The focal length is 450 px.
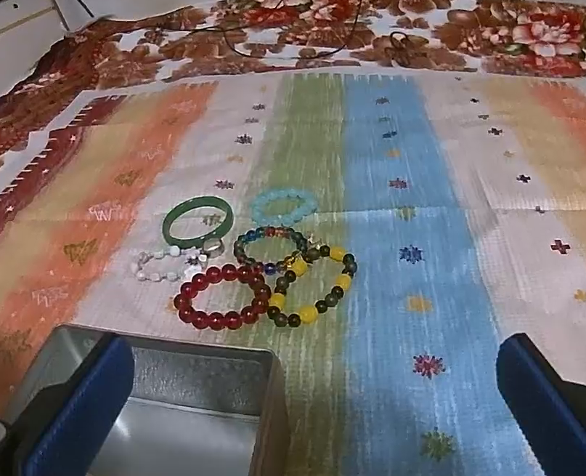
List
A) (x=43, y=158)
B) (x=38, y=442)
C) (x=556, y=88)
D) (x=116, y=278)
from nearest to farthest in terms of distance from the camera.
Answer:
(x=38, y=442) → (x=116, y=278) → (x=43, y=158) → (x=556, y=88)

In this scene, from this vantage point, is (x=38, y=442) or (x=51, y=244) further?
(x=51, y=244)

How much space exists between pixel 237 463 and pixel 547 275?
28.4 cm

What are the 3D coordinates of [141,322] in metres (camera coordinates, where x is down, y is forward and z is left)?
(0.068, 0.340, 0.121)

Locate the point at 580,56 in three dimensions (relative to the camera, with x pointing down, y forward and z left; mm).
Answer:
(-395, 772, -630)

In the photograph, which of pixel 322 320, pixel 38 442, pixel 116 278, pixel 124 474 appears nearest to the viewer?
pixel 38 442

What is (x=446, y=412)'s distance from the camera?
0.830 feet

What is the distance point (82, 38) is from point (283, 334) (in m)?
1.081

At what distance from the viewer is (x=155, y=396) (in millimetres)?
274

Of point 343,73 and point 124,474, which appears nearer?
point 124,474

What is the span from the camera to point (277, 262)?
0.382 m

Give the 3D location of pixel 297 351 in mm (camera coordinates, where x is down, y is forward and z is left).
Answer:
(80, 308, -3)

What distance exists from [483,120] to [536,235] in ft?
0.840

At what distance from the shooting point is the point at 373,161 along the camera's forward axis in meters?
0.505

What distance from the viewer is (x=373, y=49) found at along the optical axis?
87.4 centimetres

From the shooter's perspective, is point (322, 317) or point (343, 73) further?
point (343, 73)

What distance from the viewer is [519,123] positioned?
554mm

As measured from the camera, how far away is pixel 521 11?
842 mm

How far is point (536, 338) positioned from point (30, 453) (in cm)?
31.7

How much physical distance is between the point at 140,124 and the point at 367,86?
0.373m

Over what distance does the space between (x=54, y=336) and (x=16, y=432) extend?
19.8 cm

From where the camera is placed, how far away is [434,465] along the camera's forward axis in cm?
22.6

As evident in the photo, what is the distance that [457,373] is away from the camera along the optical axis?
0.904ft
